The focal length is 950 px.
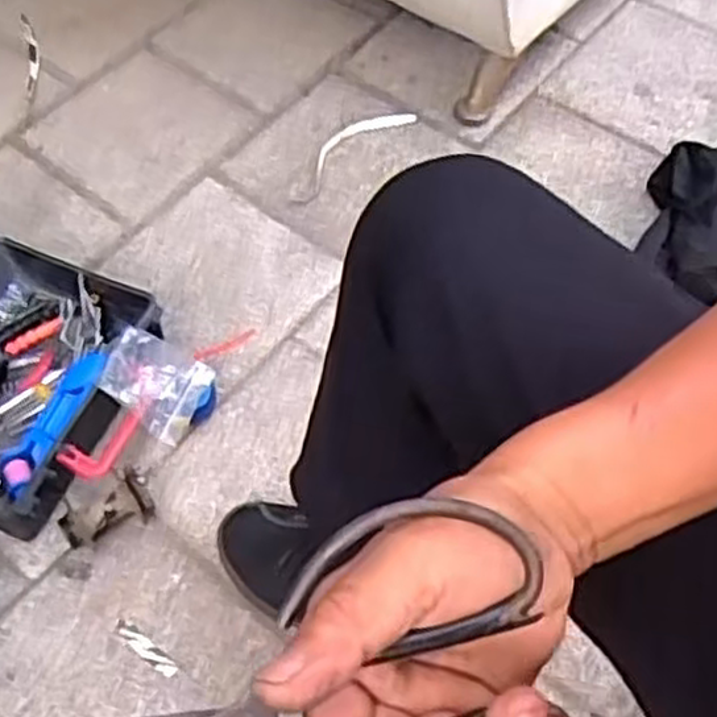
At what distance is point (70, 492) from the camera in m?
0.946

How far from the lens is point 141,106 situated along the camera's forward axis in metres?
1.200

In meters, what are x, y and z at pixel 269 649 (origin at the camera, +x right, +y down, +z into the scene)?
(-0.085, 0.269, 0.898)

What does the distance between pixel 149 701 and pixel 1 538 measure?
0.223 m

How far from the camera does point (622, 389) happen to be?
0.392 metres

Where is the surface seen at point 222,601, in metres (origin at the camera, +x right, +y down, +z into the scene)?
(-0.132, 0.232, 0.918)

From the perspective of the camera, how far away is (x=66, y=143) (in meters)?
1.168

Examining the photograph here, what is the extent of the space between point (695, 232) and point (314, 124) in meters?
0.485

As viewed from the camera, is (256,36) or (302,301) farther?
(256,36)

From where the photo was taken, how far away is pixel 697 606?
21.61 inches

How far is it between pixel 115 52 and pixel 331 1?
31.9cm

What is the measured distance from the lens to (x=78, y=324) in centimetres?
100.4

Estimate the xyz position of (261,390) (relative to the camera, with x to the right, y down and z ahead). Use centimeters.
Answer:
(-10.7, 3.4, 103.7)

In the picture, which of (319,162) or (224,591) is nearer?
(224,591)

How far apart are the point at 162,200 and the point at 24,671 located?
0.571 meters

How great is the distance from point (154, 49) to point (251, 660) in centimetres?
82.0

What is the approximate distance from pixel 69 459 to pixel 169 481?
0.379ft

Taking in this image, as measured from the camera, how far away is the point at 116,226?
3.723 feet

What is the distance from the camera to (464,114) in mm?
1231

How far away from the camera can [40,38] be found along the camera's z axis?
1283 millimetres

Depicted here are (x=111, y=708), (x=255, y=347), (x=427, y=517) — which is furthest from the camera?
(x=255, y=347)

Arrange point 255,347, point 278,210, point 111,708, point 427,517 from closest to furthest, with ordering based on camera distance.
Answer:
point 427,517, point 111,708, point 255,347, point 278,210

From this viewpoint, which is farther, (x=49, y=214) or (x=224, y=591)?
(x=49, y=214)
